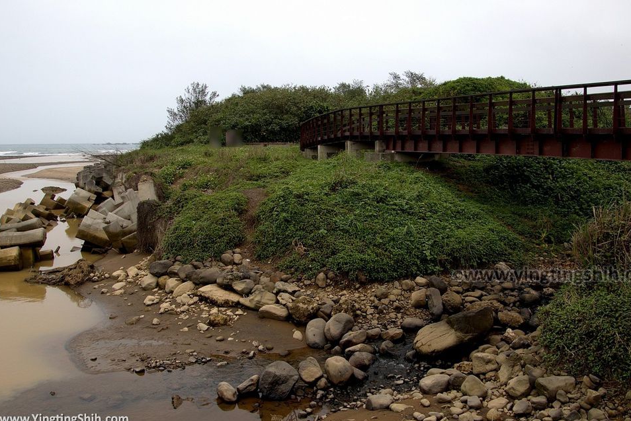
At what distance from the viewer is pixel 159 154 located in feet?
94.0

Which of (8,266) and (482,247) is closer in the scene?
(482,247)

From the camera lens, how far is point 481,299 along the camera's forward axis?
11909 millimetres

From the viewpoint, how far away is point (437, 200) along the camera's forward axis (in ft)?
52.2

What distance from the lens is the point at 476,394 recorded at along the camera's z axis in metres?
8.03

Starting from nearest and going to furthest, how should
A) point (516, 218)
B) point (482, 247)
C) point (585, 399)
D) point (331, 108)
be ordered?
point (585, 399)
point (482, 247)
point (516, 218)
point (331, 108)

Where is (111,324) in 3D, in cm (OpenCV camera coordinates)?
(-475, 266, 1199)

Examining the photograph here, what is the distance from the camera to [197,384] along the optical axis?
9101 mm

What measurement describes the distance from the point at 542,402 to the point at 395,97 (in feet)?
83.5

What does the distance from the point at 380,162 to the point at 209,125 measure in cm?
2095

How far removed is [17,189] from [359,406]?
4058 cm

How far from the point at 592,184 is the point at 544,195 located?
1877 millimetres

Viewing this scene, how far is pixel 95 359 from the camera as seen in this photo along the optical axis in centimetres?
1023

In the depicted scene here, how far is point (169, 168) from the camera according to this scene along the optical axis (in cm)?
2208

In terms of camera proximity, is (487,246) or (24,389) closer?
(24,389)

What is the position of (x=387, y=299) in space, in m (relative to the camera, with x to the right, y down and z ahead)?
(1.70, 2.10, 12.08)

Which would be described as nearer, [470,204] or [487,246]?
[487,246]

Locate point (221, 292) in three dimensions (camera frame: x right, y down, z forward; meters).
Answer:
(-2.38, 2.08, 13.04)

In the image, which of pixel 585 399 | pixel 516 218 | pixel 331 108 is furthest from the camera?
pixel 331 108

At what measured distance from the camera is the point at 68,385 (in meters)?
9.19

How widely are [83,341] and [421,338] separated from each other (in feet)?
23.6

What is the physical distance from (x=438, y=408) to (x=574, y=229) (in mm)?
9762

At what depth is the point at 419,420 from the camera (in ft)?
24.4
